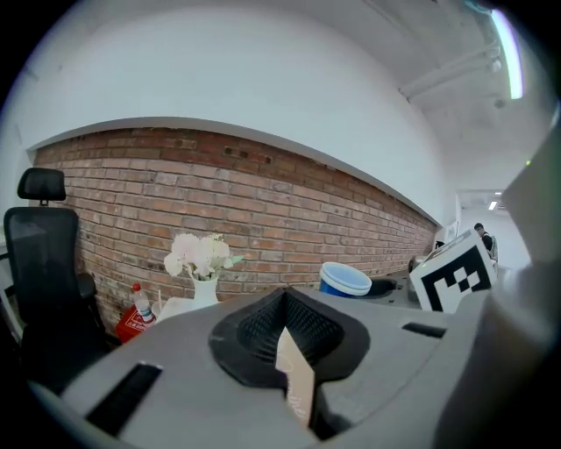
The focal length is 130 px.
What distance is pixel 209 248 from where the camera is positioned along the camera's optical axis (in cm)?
24.4

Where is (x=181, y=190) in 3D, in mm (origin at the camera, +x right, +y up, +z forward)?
(-449, 148, 503)

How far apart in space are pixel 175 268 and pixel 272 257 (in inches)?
19.01

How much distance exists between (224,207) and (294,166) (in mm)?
401

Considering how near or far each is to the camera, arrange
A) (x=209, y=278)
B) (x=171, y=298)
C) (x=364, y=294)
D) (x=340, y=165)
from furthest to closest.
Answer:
(x=340, y=165)
(x=171, y=298)
(x=209, y=278)
(x=364, y=294)

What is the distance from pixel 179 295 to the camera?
521 mm

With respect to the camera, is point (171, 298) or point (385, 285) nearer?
point (385, 285)

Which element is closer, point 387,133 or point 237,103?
point 237,103

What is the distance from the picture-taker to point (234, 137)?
54.8 cm

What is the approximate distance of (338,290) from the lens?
0.472ft

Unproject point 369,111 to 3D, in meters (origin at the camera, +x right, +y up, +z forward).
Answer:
(0.585, 0.751, 0.632)

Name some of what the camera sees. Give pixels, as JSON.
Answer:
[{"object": "cup", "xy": [345, 279]}]

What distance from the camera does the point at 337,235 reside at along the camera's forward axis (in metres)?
0.78

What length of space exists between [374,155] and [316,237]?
24.33 inches

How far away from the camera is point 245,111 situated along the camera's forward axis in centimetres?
42.3

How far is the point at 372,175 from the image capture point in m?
0.66

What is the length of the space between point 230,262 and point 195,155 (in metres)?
0.54

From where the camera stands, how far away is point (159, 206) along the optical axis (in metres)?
0.47
